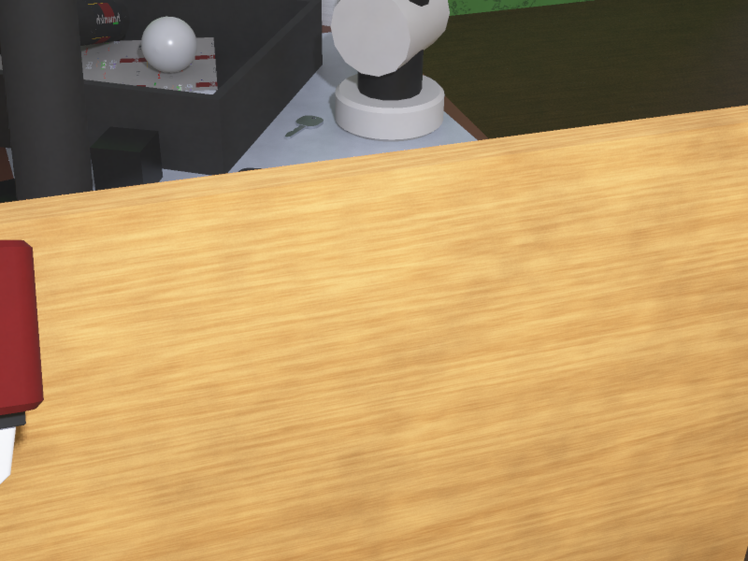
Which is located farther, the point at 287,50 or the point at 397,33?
the point at 287,50

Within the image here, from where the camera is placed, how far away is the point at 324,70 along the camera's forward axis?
1.219 meters

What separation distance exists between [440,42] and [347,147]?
2.613 meters

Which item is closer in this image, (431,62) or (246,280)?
(246,280)

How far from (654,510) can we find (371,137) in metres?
0.485

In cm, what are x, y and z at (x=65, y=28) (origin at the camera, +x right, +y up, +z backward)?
(-17.8, 14.5, -62.5)

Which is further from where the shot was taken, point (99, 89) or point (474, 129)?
point (474, 129)

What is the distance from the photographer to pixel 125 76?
3.671 feet

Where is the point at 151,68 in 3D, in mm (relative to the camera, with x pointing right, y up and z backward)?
(-233, 222, -1138)

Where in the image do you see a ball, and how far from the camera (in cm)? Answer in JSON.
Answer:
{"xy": [169, 44], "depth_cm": 109.0}

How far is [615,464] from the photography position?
680mm

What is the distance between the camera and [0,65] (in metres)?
1.140

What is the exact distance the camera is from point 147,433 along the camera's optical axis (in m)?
0.552

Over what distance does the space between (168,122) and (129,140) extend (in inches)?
1.80

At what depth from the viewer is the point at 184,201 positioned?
49.2 cm

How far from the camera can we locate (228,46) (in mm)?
1244

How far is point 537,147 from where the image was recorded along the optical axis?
0.544m

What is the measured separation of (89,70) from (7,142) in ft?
0.465
